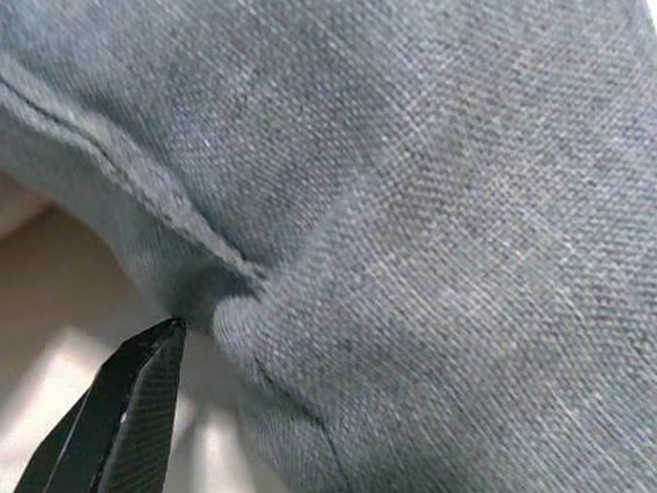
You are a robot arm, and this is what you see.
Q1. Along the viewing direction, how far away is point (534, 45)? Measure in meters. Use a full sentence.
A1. Point (534, 45) appears at a camera distance of 0.072 metres.

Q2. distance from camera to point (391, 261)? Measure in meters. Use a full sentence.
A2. The camera is separated from point (391, 261) by 0.062 metres.

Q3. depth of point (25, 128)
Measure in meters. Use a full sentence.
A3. The distance from the camera to point (25, 128) is 0.071 metres.

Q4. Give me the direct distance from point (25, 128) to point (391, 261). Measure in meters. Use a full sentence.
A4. Point (391, 261) lies at a distance from point (25, 128) of about 0.053 metres.

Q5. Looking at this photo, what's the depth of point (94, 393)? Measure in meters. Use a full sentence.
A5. Point (94, 393) lies at roughly 0.078 metres from the camera.

